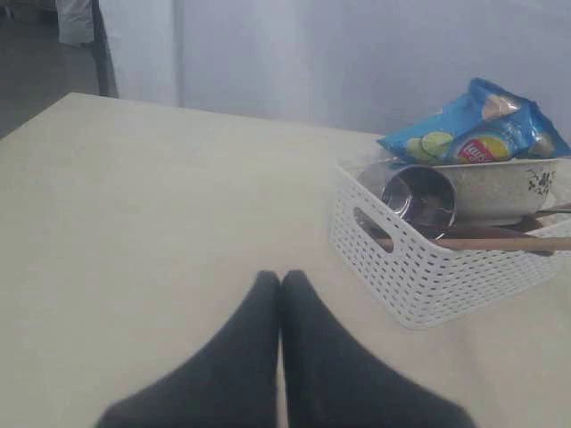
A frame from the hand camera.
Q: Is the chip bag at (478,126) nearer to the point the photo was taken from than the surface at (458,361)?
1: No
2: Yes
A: 1
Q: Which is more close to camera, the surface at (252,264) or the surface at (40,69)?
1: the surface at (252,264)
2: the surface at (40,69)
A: 1
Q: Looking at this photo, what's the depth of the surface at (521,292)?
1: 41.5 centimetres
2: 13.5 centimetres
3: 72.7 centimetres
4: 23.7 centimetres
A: 1
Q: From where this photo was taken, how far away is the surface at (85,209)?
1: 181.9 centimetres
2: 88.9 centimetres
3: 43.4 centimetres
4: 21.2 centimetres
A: 3
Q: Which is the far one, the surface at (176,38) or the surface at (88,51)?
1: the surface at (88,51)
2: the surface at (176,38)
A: 1
